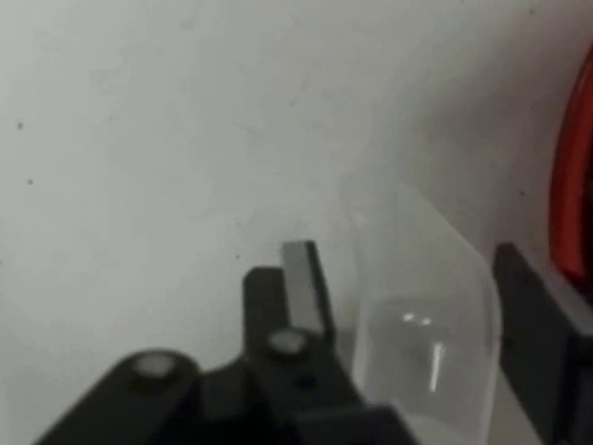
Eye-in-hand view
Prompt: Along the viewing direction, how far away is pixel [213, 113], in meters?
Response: ~0.237 meters

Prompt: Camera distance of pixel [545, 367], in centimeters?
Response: ~15.1 centimeters

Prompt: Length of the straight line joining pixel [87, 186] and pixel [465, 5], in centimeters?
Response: ~11.2 centimeters

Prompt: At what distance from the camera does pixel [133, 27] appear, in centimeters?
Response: ~22.9 centimeters

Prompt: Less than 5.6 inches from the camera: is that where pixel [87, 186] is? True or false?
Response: false

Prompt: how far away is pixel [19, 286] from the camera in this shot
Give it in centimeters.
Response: ~24.3 centimeters

